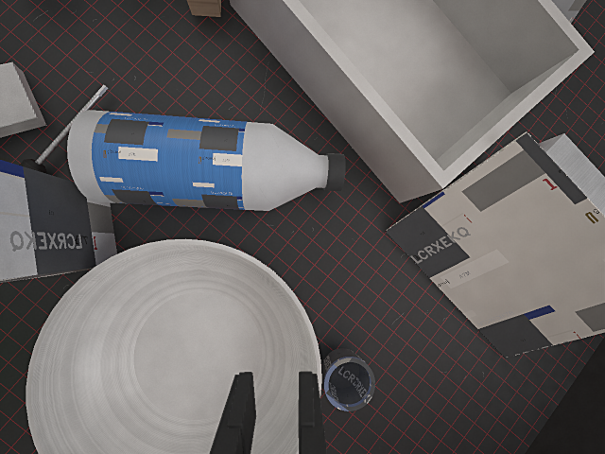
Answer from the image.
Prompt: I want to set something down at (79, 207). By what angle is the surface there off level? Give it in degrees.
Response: 90

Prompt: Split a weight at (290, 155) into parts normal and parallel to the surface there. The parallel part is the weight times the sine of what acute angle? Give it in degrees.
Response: 31

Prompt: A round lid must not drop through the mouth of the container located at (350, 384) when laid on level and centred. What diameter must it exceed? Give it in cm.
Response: 3

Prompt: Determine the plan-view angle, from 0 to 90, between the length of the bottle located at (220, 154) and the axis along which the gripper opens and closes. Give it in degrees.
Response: 3

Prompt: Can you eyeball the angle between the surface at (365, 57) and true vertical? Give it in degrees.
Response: 90

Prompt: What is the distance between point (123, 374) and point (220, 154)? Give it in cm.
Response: 20

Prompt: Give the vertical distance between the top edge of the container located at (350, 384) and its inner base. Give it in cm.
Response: 3

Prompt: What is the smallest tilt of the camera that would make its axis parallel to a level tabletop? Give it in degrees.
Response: 84

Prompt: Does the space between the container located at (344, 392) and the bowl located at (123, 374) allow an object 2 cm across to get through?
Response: No

